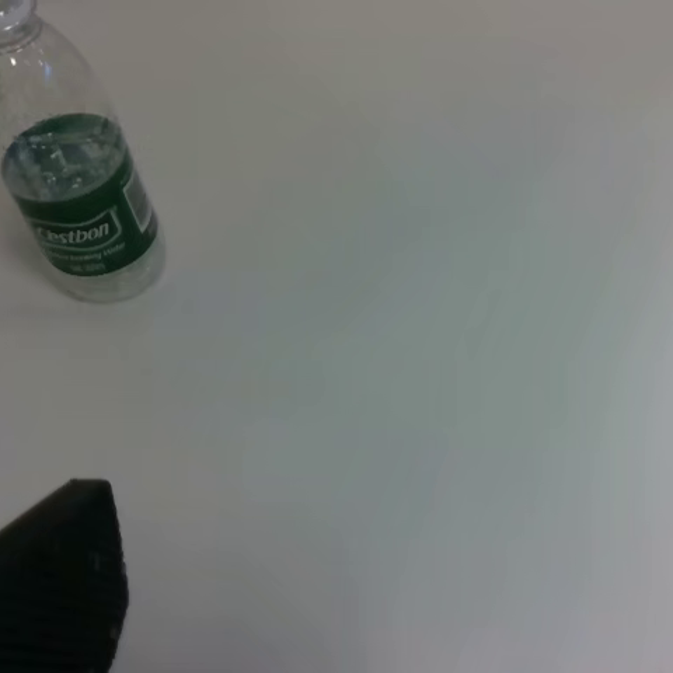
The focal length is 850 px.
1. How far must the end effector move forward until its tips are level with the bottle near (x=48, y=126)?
Approximately 0.249 m.
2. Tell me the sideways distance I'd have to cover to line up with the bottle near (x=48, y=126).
0.142 m to the left, approximately.
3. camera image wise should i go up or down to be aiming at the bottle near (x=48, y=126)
Up in the wrist-cam view.
